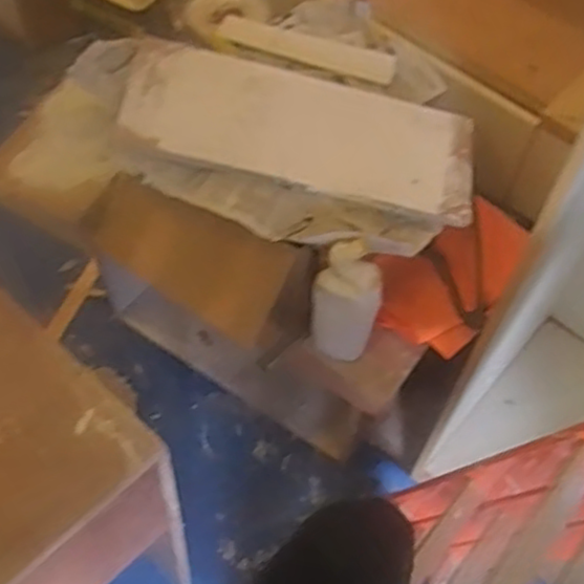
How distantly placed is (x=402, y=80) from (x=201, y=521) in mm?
1065

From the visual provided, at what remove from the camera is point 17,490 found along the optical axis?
0.94 metres

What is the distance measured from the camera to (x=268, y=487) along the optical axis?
172.8cm

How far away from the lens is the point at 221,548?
165.7 centimetres

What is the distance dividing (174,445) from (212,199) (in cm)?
88.8

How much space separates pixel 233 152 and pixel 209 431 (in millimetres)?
886

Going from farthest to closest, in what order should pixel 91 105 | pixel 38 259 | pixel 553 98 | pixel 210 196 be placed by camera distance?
pixel 38 259
pixel 91 105
pixel 553 98
pixel 210 196

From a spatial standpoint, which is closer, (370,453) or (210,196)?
(210,196)

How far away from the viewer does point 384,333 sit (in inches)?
48.73

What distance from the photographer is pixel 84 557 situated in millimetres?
991

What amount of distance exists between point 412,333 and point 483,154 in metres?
0.42

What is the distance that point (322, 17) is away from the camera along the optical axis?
1.33 meters

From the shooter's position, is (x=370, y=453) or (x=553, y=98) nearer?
(x=553, y=98)

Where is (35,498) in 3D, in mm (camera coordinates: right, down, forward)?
(-325, 262, 933)

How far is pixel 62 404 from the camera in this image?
1.00 metres

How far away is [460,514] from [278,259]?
1.464 feet

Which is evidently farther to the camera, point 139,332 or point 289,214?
point 139,332

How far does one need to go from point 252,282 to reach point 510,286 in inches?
15.02

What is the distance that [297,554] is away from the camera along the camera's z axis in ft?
2.21

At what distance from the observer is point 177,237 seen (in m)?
1.19

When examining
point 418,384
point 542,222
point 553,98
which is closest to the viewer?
point 542,222

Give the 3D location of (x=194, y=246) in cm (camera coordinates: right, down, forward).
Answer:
(-15.3, -7.0, 117.3)

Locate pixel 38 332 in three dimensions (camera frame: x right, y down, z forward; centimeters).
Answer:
(-35.9, 5.9, 105.7)
